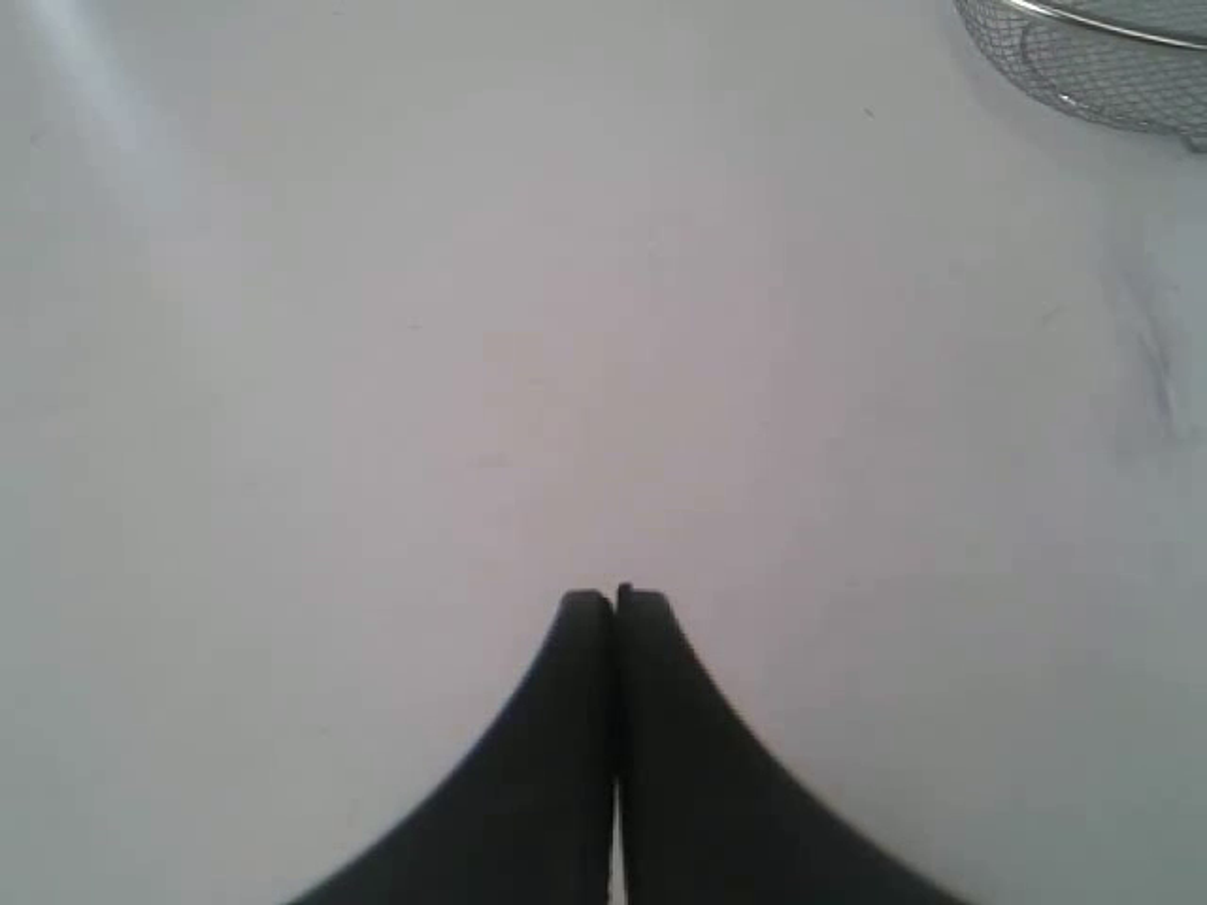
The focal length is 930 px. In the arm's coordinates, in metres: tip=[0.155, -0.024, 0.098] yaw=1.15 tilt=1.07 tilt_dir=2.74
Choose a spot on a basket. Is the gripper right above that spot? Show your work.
Basket: pixel (1113, 74)
Spot straight below the gripper: (624, 884)
Error right in the picture: about 0.167 m
Error up in the picture: about 0.235 m
Picture right, in the arm's axes = (cos(yaw), sin(yaw)) = (cos(1.15), sin(1.15)) = (0.408, 0.913)
Picture up, in the arm's axes = (-sin(yaw), cos(yaw)) = (-0.913, 0.408)
Move = error right * picture right + error up * picture up = 0.167 * (0.408, 0.913) + 0.235 * (-0.913, 0.408) = (-0.146, 0.248) m
Target = tip + move = (0.155, -0.024) + (-0.146, 0.248) = (0.009, 0.224) m
Length of the move = sqrt((-0.146)^2 + 0.248^2) = 0.288 m
Lined up (within 0.02 m)? 0.288 >= 0.02, so no
